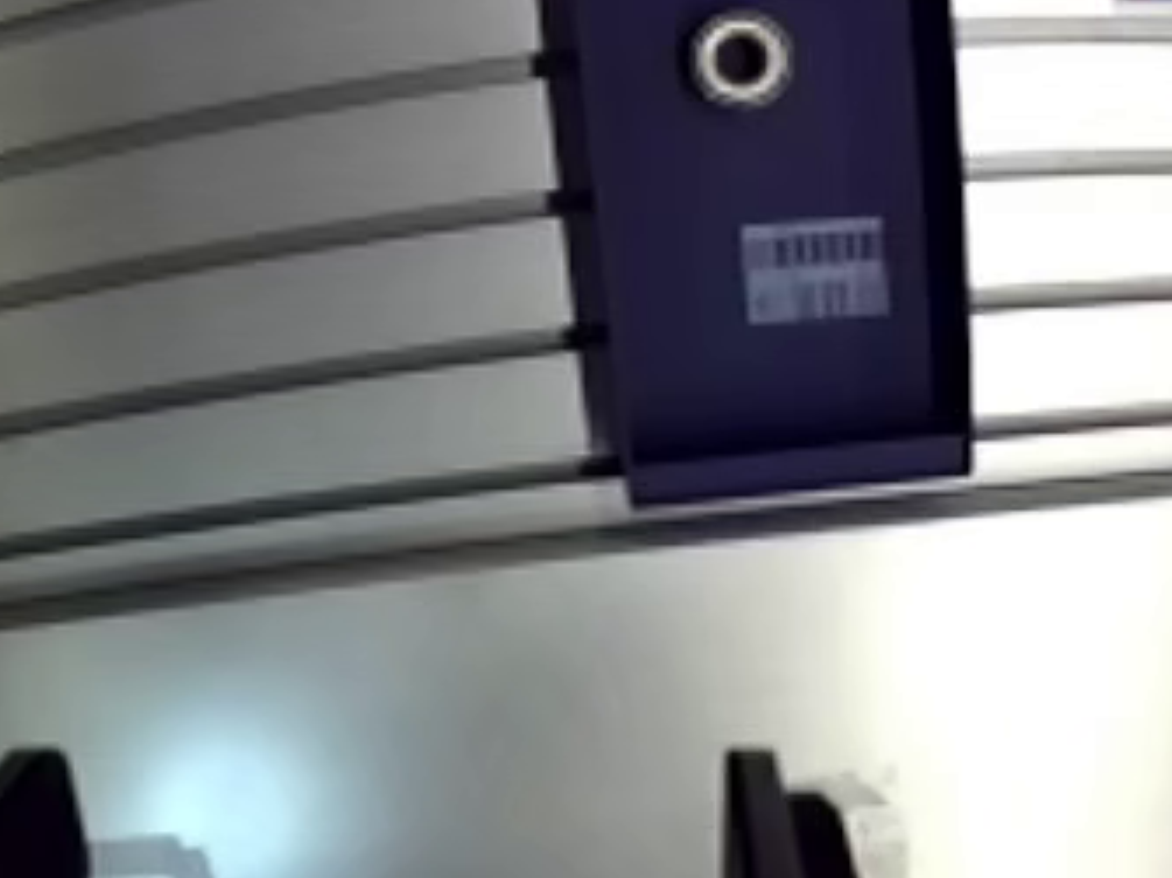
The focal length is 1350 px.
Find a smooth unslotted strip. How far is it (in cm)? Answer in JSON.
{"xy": [439, 152], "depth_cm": 44.7}
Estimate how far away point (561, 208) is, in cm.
46.2
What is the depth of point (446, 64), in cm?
43.4
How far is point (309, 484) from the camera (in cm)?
49.5
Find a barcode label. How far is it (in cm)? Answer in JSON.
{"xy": [813, 260], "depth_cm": 46.0}
